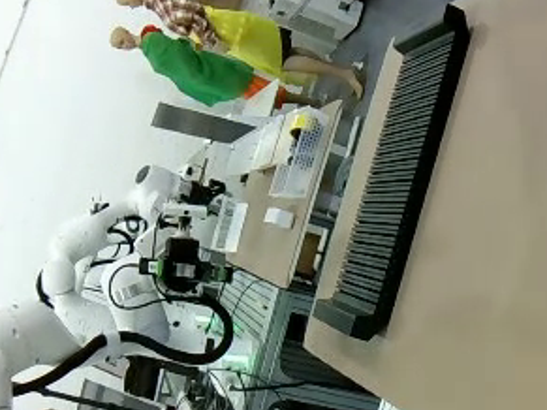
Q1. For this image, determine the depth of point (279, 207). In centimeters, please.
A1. 230 centimeters.

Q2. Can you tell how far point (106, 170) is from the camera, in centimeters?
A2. 530 centimeters.

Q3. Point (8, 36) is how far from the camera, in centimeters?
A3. 499 centimeters.

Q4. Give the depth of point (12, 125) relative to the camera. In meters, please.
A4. 5.05 meters.

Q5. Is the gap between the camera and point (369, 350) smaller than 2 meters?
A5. Yes.

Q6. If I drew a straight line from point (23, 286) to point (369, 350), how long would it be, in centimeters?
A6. 476 centimeters.

